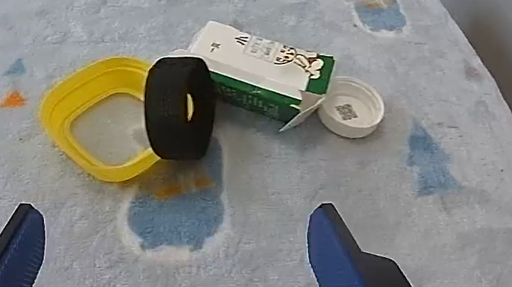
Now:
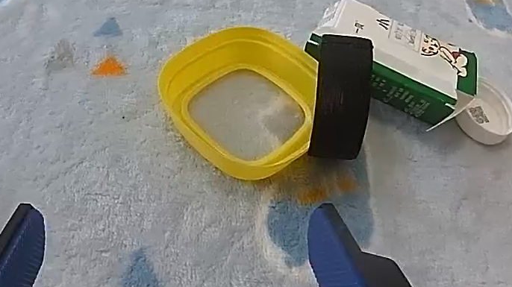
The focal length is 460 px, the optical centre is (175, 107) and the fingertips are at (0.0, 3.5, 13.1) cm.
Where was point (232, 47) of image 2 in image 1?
[108, 75]
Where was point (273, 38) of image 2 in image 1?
[142, 64]
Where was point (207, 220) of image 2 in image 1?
[79, 215]
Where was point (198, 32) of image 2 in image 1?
[86, 64]
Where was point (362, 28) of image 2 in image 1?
[218, 47]
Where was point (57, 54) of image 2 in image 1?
out of view
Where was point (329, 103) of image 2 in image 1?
[162, 115]
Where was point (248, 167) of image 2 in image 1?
[114, 171]
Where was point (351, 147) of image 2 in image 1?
[195, 150]
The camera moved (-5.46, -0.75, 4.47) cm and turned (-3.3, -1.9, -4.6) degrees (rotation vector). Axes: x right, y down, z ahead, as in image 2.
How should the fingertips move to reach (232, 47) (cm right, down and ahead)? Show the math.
Match in image 1: (108, 75)
Lens distortion: small
Without the rotation = (108, 75) rotated by (3.3, 1.9, 4.6) degrees = (127, 44)
Parallax in x = 127 - 232 = -105 px
Pixels from centre = 127 - 175 = -48 px
Depth = (focal length × move right - pixels from centre × move ahead) / parallax = (460 × (-5.46) - (-48) × 4.47) / (-105) = (-2511.6 - (-214.56)) / (-105) = -2297.04 / (-105) = 21.9 cm
Right of the camera = (x - centre x) × depth / focal length = (232 - 175) × 21.9 / 460 = 2.7 cm
Down from the camera = (y - centre y) × depth / focal length = (47 - 107) × 21.9 / 460 = -2.9 cm
Offset = (right, down, depth) - fingertips = (2.7, -2.9, 21.9) - (0.0, 3.5, 13.1) = (2.7, -6.4, 8.8) cm
If I closed now, would that point be between the fingertips? no
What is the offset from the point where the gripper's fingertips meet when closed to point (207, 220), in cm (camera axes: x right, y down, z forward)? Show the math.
Match in image 1: (79, 215)
Lens distortion: small
Without the rotation = (79, 215) rotated by (3.3, 1.9, 4.6) degrees = (89, 180)
Parallax in x = 89 - 207 = -118 px
Pixels from centre = 89 - 175 = -86 px
Depth = (focal length × move right - pixels from centre × move ahead) / parallax = (460 × (-5.46) - (-86) × 4.47) / (-118) = (-2511.6 - (-384.42)) / (-118) = -2127.18 / (-118) = 18.0 cm
Right of the camera = (x - centre x) × depth / focal length = (207 - 175) × 18.0 / 460 = 1.3 cm
Down from the camera = (y - centre y) × depth / focal length = (220 - 107) × 18.0 / 460 = 4.4 cm
Offset = (right, down, depth) - fingertips = (1.3, 4.4, 18.0) - (0.0, 3.5, 13.1) = (1.3, 0.9, 4.9) cm
If I closed now, would that point be between the fingertips? no
